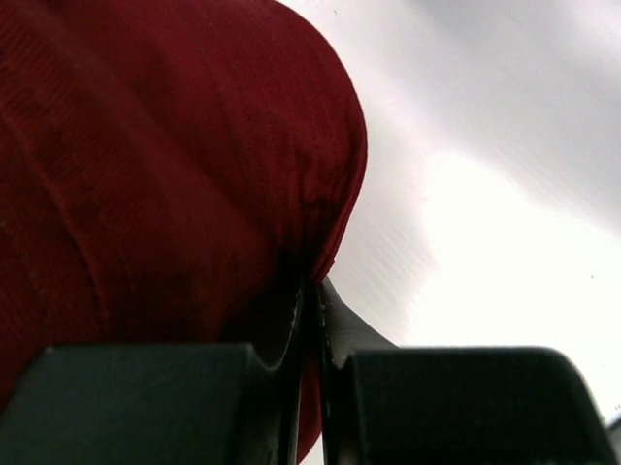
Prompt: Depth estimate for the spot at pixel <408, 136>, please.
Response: That's 24.6 centimetres.

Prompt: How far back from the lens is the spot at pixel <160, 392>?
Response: About 3.2 centimetres from the camera.

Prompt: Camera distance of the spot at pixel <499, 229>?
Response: The depth is 23.6 centimetres.

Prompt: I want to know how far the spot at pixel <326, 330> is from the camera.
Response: Close to 8.9 centimetres.

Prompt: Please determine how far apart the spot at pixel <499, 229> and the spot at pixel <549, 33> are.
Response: Looks like 12.4 centimetres.

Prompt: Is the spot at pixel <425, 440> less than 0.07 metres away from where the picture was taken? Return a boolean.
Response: True

